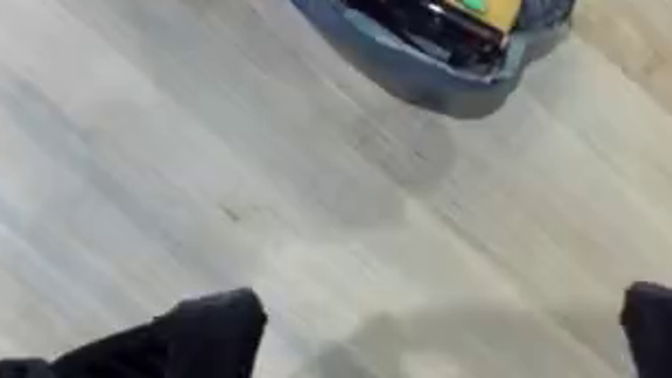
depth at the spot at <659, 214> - 45.0 cm
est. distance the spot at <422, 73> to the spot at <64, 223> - 21.9 cm
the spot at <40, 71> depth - 48.8 cm
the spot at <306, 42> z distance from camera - 47.8 cm
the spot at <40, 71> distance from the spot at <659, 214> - 36.5 cm
